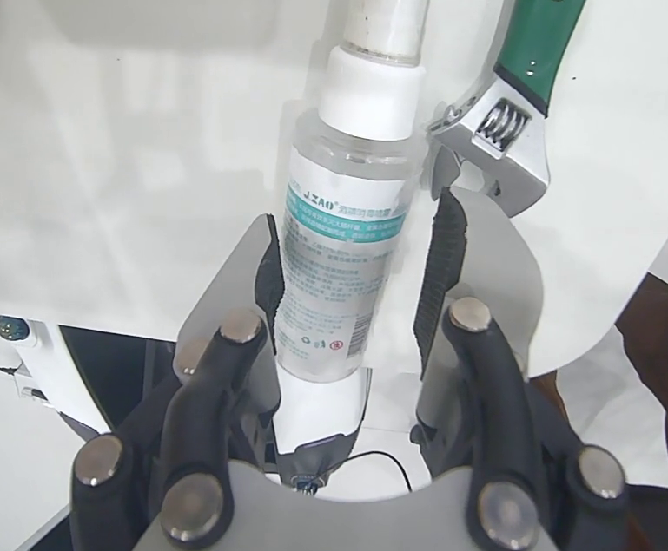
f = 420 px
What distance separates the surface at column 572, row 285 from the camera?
167 mm
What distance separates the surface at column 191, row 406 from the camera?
73 mm
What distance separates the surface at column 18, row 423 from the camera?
1466 mm
